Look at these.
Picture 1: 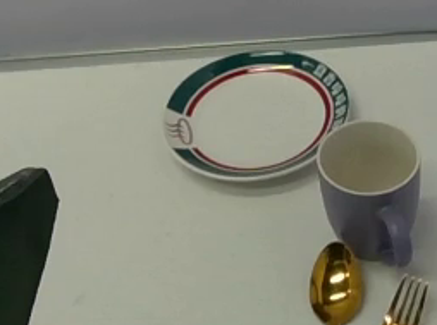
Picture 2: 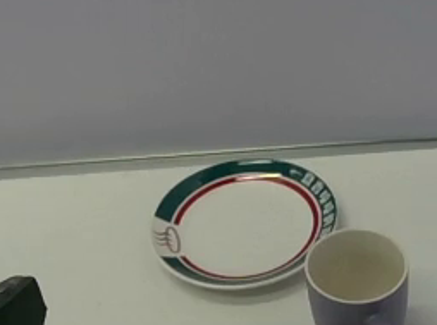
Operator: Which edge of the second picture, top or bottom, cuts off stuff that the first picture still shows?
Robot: Bottom.
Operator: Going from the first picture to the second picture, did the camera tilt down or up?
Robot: Up.
